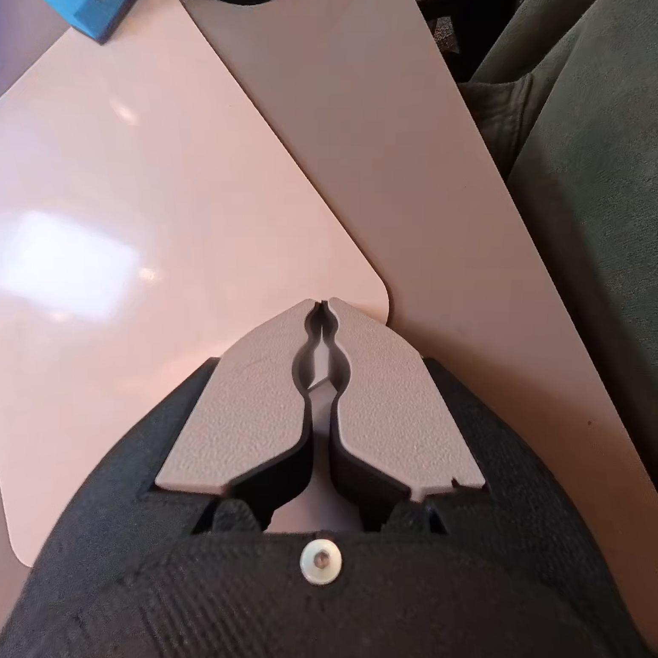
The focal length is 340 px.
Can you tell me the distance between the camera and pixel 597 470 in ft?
0.371

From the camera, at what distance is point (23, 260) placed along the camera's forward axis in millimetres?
217

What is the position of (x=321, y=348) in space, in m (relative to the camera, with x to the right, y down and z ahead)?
(-0.004, 0.008, 0.146)

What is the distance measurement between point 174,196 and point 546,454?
21.0cm

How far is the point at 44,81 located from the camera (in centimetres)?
24.6

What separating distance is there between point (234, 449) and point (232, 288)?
0.109m

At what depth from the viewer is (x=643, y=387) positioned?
10.9 cm

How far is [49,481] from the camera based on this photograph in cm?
17.7

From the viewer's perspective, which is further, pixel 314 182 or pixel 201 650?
pixel 314 182

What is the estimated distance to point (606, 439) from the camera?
11.4 cm

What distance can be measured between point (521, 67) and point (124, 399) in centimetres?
27.9

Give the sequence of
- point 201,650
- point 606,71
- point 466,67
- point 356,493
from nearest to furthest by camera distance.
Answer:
1. point 201,650
2. point 356,493
3. point 606,71
4. point 466,67

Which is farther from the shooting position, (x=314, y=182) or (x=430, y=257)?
(x=314, y=182)

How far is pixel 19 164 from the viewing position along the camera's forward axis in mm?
237

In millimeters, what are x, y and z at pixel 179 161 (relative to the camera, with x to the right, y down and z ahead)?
(-85, -95, 192)

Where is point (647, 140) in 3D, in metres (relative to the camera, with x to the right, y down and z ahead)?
(0.094, -0.056, 0.103)

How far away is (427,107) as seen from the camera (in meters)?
0.154

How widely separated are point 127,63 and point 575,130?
26.2cm

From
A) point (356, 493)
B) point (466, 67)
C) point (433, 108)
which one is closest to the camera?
point (356, 493)

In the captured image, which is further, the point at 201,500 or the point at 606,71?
the point at 606,71

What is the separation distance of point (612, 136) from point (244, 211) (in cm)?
14.7

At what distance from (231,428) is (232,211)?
132 millimetres

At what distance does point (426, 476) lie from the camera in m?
0.066
